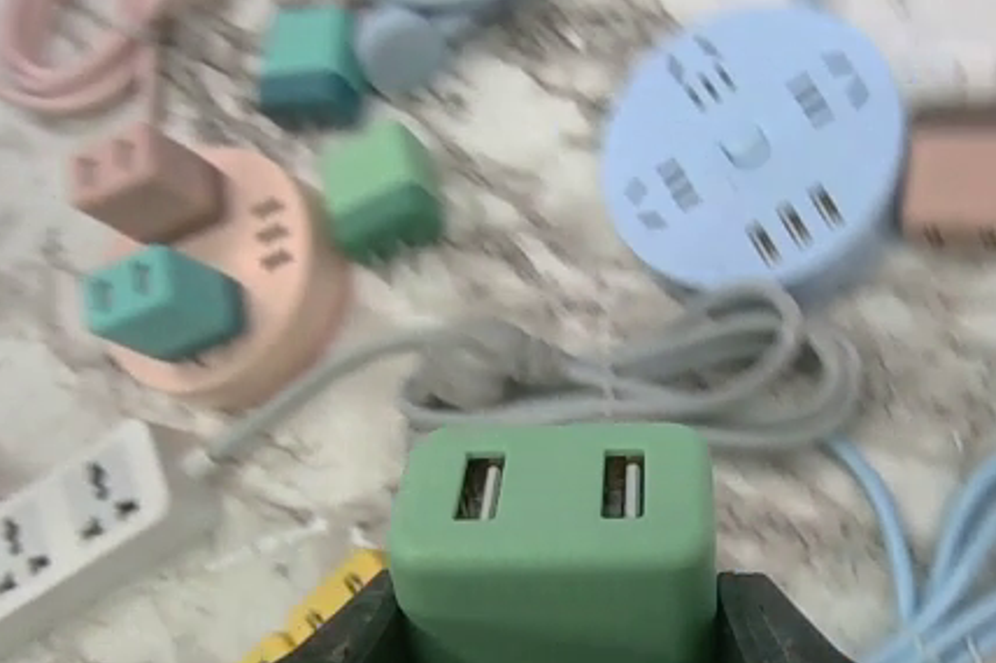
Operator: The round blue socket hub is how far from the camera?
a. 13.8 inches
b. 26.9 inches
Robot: a.
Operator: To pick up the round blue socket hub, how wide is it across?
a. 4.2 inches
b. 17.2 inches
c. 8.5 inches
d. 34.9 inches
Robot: a.
